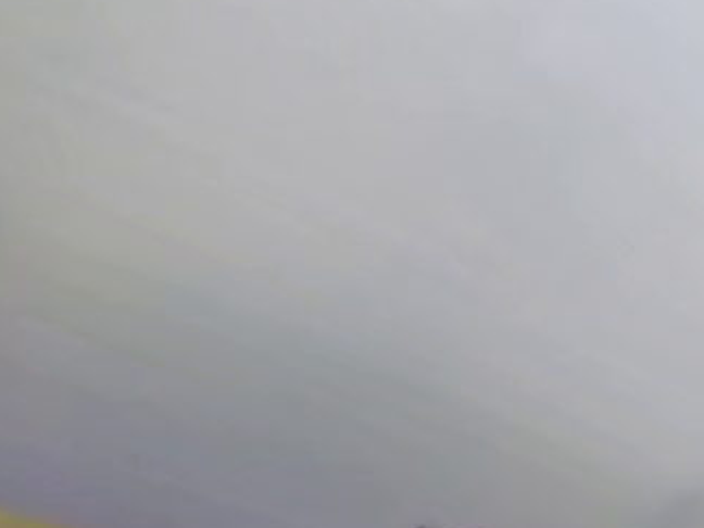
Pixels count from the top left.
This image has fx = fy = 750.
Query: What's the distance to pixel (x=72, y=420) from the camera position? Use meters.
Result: About 0.540 meters from the camera.
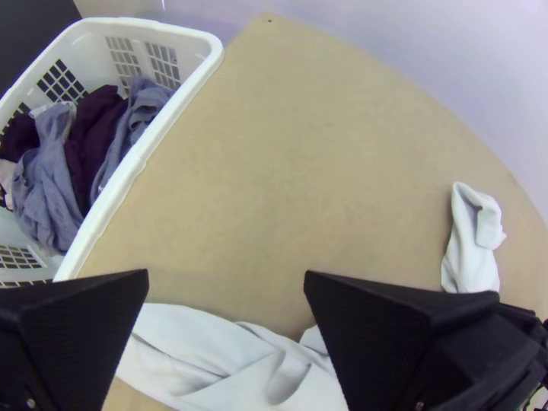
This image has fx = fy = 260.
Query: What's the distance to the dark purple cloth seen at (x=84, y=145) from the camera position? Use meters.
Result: About 0.342 meters from the camera.
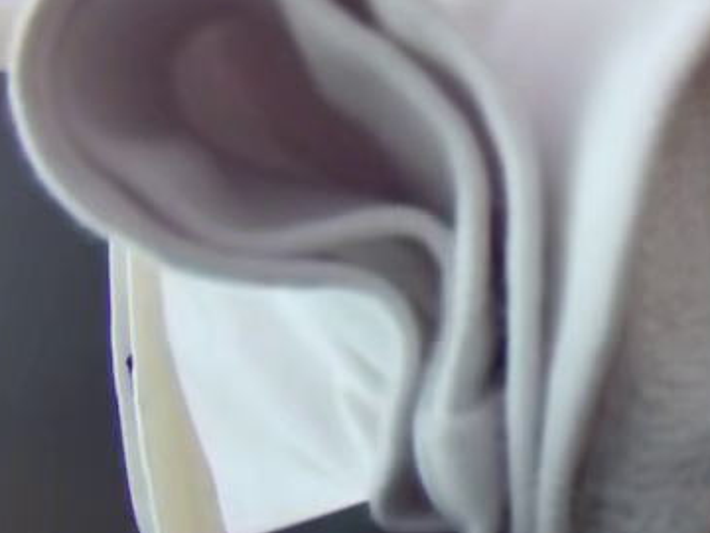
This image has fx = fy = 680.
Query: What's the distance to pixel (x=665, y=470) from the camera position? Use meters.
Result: About 0.056 meters from the camera.
